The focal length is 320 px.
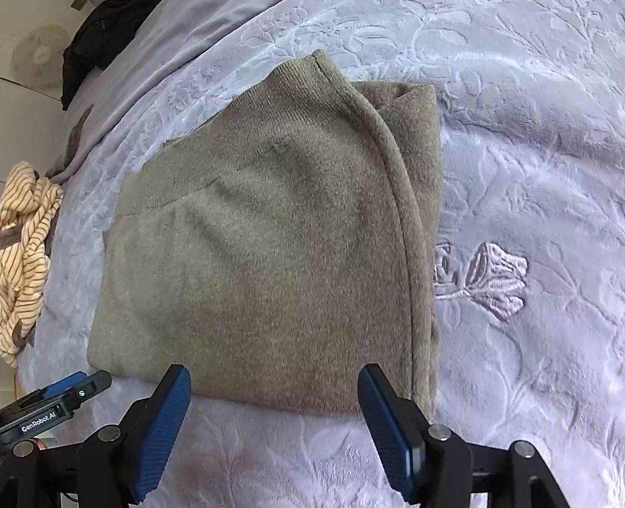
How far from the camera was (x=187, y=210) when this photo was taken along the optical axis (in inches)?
12.02

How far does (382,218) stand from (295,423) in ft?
0.476

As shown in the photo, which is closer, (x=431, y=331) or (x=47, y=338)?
(x=431, y=331)

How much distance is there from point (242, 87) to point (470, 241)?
27.1 centimetres

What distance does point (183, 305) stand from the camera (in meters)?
0.271

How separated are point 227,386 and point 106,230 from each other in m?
0.336

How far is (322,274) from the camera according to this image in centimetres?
20.7

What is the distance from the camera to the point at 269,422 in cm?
19.9

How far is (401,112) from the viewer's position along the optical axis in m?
0.205

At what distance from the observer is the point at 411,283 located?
0.172m

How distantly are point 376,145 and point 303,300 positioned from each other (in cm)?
11.7

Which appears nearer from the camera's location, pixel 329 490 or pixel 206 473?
pixel 329 490

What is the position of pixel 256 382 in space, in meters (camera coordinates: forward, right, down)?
(0.208, -0.038, 0.091)

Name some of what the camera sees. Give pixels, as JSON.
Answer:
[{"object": "embossed bedspread", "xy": [563, 195]}]

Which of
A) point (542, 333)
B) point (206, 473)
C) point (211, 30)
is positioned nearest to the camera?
point (542, 333)

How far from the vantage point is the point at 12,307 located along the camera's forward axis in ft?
1.853

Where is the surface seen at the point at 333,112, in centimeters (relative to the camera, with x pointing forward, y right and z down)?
(23.1, 1.8, -11.1)

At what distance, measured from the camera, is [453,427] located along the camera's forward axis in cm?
15.3
